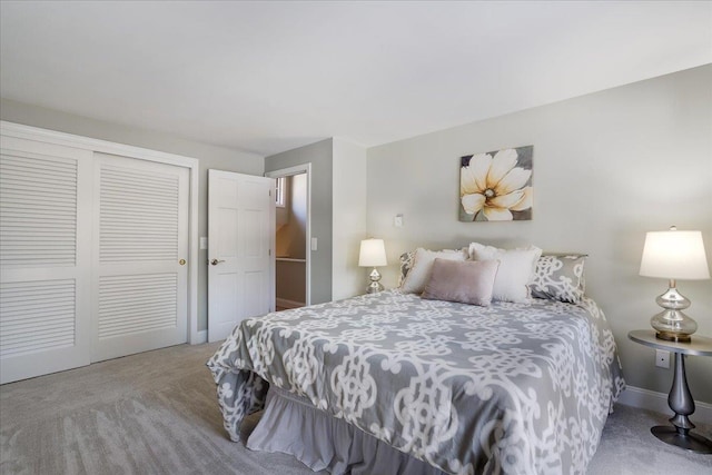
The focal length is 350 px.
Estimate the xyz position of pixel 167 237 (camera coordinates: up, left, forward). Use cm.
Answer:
(0, 200, 368)

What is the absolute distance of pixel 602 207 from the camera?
8.36 feet

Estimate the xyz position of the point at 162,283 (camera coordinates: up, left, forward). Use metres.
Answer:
(-0.48, 2.03, 3.66)

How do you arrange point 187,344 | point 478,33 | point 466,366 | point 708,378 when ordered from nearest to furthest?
1. point 466,366
2. point 478,33
3. point 708,378
4. point 187,344

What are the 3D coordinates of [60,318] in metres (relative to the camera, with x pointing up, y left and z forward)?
(-0.70, 2.55, 3.00)

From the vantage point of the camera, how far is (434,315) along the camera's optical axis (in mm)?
2098

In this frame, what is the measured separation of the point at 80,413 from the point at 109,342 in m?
1.19

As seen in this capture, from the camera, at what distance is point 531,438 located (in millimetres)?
1030

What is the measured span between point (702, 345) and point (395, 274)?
2404 mm

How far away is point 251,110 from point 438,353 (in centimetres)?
254

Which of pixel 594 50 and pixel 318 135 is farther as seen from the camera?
pixel 318 135

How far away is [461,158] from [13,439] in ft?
12.2

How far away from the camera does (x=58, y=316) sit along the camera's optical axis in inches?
118

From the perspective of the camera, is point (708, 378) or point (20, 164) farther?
point (20, 164)

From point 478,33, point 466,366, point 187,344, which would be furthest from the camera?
point 187,344

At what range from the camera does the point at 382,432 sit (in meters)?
1.29

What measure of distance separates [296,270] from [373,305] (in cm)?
357

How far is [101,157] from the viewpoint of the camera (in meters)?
3.25

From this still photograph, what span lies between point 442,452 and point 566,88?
101 inches

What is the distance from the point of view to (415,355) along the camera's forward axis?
1371mm

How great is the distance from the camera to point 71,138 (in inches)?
119

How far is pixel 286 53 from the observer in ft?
6.86

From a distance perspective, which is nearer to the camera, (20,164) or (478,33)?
(478,33)
